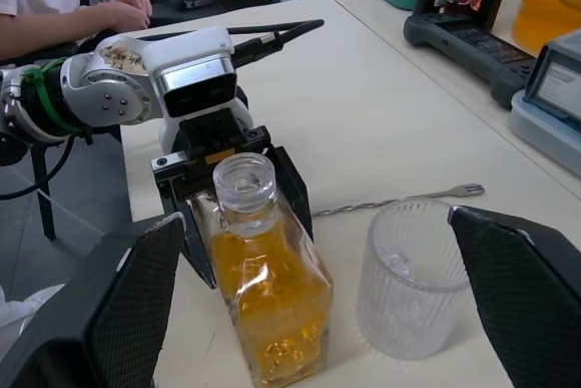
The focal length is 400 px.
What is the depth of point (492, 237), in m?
0.084
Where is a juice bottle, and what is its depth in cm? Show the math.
Location: (274, 283)
Endpoints: (220, 285), (314, 252)
Size in the image = sqrt((314 - 220)^2 + (285 - 252)^2) = 100 px
Physical size: about 5.0 cm
Depth = focal length * physical size / size in the image = 400 * 5.0 / 100 = 20.0 cm
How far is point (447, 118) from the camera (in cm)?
45.2
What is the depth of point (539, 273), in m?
0.069
